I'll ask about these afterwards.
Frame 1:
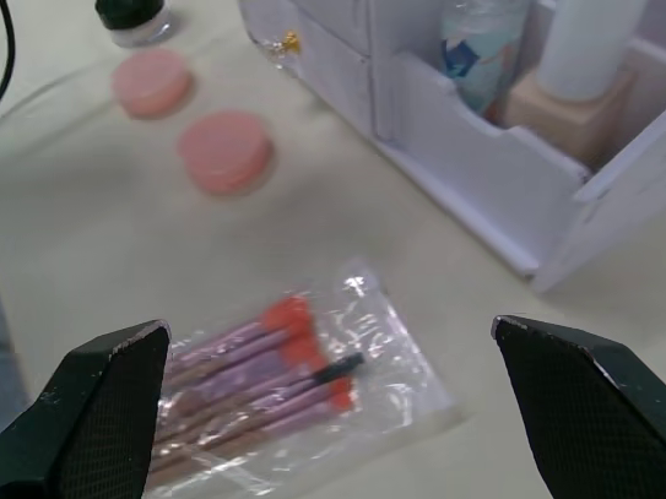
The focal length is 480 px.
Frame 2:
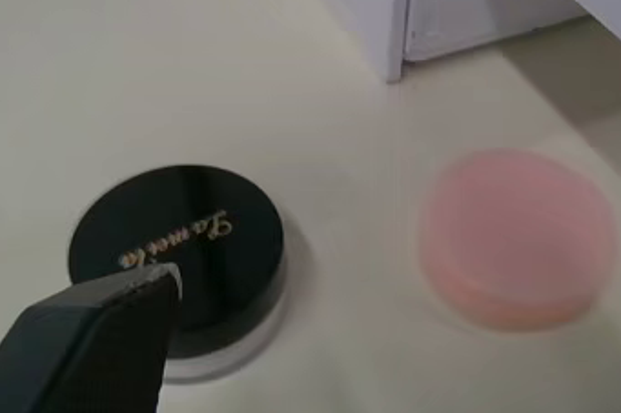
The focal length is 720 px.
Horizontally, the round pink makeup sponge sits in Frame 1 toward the left.
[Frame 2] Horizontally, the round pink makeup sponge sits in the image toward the right.
